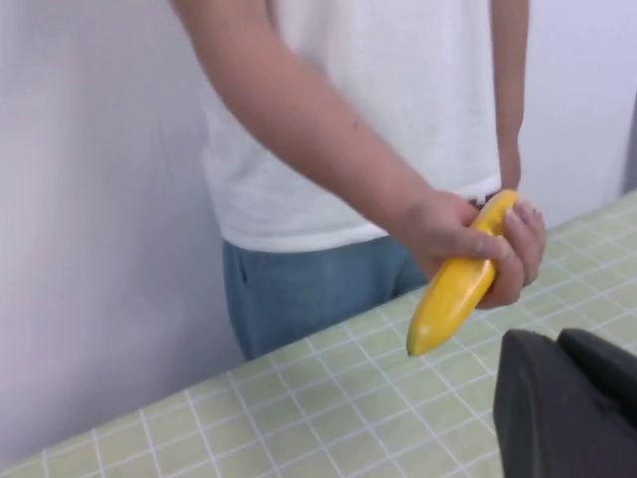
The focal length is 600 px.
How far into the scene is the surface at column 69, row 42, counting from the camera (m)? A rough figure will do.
Estimated at 0.67 m.
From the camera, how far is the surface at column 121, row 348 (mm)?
873 mm or so.
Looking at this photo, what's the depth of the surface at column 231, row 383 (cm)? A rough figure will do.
66 cm.
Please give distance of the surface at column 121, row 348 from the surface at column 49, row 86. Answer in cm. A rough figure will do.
Best guess: 38 cm.
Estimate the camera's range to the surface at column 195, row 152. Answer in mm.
795 mm from the camera.
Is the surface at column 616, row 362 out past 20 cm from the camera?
No.
